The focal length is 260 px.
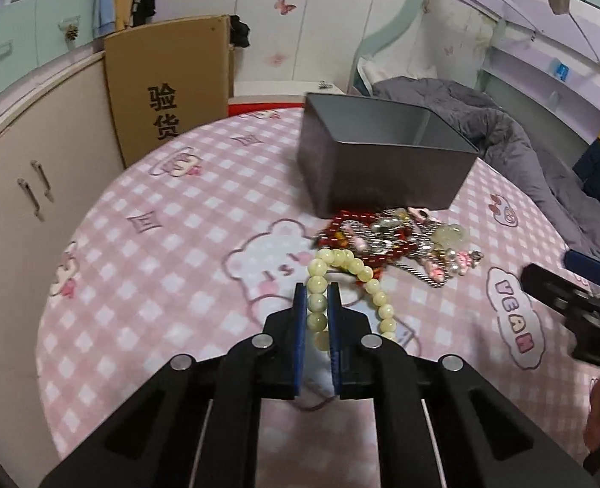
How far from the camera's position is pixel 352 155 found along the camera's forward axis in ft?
0.529

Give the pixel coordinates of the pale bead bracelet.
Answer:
[349, 277]

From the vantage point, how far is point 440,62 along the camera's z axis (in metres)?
1.349

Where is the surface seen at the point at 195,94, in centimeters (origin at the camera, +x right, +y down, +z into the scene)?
(-36.7, -50.0, 74.8)

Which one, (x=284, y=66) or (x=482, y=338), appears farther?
(x=284, y=66)

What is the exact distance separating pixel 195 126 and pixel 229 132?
713 mm

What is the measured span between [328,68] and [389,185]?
1.565 metres

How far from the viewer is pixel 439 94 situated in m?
1.143

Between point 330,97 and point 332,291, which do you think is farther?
point 330,97

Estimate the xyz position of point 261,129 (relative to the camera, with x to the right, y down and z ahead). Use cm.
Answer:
(-4.6, -13.3, 28.5)

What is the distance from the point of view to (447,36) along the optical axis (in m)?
1.180

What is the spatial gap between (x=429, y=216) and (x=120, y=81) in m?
0.978

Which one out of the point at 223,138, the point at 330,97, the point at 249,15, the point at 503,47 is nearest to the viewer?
the point at 330,97

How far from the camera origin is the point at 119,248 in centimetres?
16.1

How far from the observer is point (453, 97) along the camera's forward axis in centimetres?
113.4

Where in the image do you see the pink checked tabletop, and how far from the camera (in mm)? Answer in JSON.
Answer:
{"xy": [166, 260], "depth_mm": 162}

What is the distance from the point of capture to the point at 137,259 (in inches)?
6.24

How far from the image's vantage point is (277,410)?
0.114 m

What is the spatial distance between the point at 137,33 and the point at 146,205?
78.7 cm
